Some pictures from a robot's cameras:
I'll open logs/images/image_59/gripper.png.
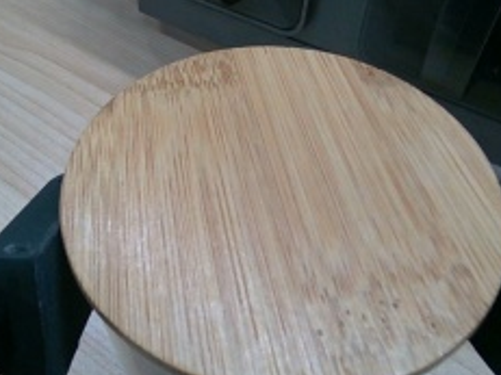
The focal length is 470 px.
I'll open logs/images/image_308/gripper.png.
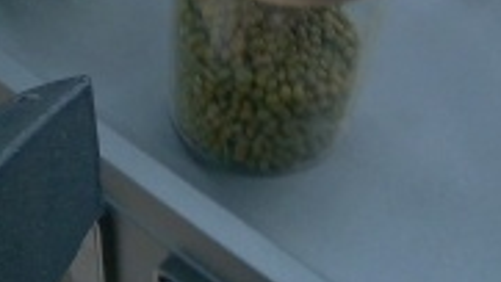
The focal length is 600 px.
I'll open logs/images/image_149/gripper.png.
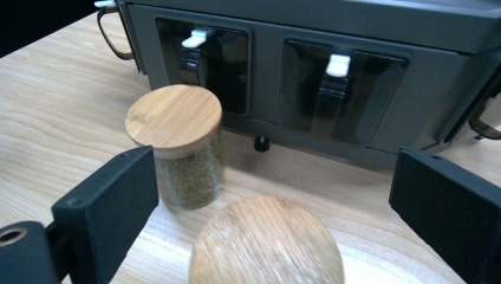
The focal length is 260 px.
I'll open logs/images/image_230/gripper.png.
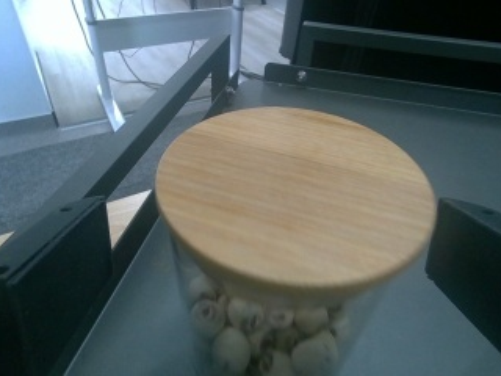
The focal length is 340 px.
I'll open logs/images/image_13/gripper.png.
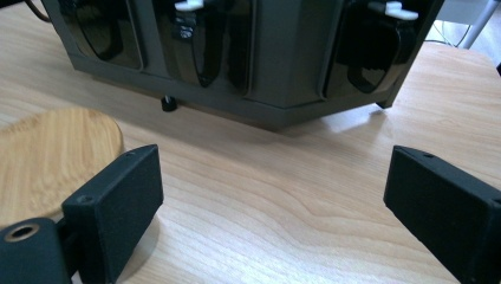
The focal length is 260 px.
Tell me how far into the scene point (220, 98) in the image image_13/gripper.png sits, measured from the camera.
Roughly 23.5cm.
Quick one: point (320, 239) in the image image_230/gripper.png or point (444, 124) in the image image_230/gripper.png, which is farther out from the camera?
Point (444, 124) in the image image_230/gripper.png, by depth.
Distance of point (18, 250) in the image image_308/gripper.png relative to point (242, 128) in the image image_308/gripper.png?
My estimate is 11.2cm.
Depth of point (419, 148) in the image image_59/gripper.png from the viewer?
Close to 6.6cm.
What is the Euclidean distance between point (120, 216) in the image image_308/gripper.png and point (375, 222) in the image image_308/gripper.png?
roughly 8.0cm
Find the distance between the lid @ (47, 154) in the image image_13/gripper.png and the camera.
Looks like 11.5cm.
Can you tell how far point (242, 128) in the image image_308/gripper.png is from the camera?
Maybe 18.5cm.
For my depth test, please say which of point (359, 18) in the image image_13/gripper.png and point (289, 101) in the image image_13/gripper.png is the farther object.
Point (289, 101) in the image image_13/gripper.png is farther.
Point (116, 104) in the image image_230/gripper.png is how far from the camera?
That's 168.3cm.
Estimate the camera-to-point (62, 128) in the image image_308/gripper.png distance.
Somewhere near 8.7cm.
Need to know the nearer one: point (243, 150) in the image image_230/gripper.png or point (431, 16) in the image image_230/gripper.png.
The nearer one is point (243, 150) in the image image_230/gripper.png.
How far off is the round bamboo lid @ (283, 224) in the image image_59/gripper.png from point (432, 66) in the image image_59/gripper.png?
My estimate is 12.8cm.
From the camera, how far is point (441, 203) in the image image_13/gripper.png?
7.2cm or so.
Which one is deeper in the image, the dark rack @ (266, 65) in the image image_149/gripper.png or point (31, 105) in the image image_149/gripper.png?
My answer is point (31, 105) in the image image_149/gripper.png.
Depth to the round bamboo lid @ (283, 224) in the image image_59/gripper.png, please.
The camera is 5.8cm from the round bamboo lid @ (283, 224) in the image image_59/gripper.png.
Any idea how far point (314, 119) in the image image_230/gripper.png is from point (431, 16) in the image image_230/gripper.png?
Estimated: 127.6cm.
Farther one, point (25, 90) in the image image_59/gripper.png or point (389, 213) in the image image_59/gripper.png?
It would be point (25, 90) in the image image_59/gripper.png.
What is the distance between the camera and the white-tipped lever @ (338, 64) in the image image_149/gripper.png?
It's roughly 16.6cm from the lens.
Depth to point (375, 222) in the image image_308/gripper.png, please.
The depth is 19.5cm.
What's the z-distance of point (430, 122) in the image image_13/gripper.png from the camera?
27.4cm, roughly.
